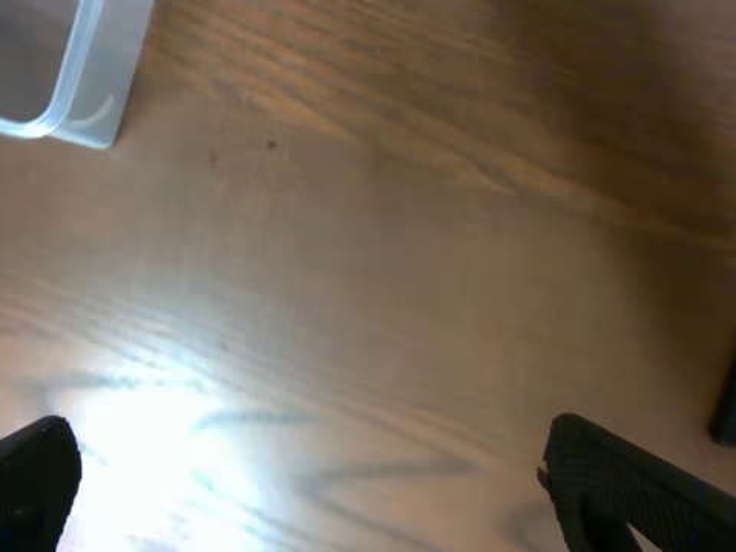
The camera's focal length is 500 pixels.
Suppose a fan blew on the container at (16, 68) from the side that faces the centre of the picture. Which way would it get pushed, right or left?
Answer:
Left.
Does the hammer at (727, 427) come after or before the image centre in a left-to-right scan?
Answer:
After.
